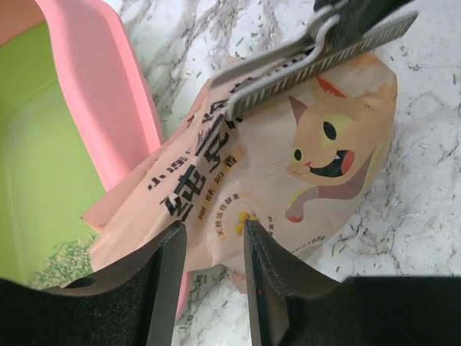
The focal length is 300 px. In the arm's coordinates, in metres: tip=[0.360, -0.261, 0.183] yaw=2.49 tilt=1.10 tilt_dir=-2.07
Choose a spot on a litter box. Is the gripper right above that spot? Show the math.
Litter box: at (55, 135)
Where the gripper would land: (234, 231)
Error right in the image ≈ -0.274 m
Error up in the image ≈ 0.140 m
Image right, in the arm's axes = (cos(yaw), sin(yaw)) = (cos(2.49), sin(2.49)) = (-0.795, 0.606)
Image up, in the arm's axes = (-sin(yaw), cos(yaw)) = (-0.606, -0.795)
Move = error right × image right + error up × image up = -0.274 × (-0.795, 0.606) + 0.140 × (-0.606, -0.795) = (0.133, -0.277) m
Goal = tip + move = (0.360, -0.261) + (0.133, -0.277) = (0.493, -0.538) m
Length of the move = √(0.133² + (-0.277)²) = 0.307 m
Lined up (within 0.02 m)? 0.307 ≥ 0.02, so no
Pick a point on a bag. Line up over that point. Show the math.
Bag: at (293, 165)
Where the gripper would land: (234, 231)
Error right in the image ≈ 0.037 m
Error up in the image ≈ 0.041 m
Image right, in the arm's axes = (cos(yaw), sin(yaw)) = (cos(2.49), sin(2.49)) = (-0.795, 0.606)
Image up, in the arm's axes = (-sin(yaw), cos(yaw)) = (-0.606, -0.795)
Move = error right × image right + error up × image up = 0.037 × (-0.795, 0.606) + 0.041 × (-0.606, -0.795) = (-0.054, -0.010) m
Goal = tip + move = (0.360, -0.261) + (-0.054, -0.010) = (0.306, -0.271) m
Length of the move = √((-0.054)² + (-0.010)²) = 0.055 m
Lined up to begin with (within 0.02 m)? 0.055 ≥ 0.02, so no
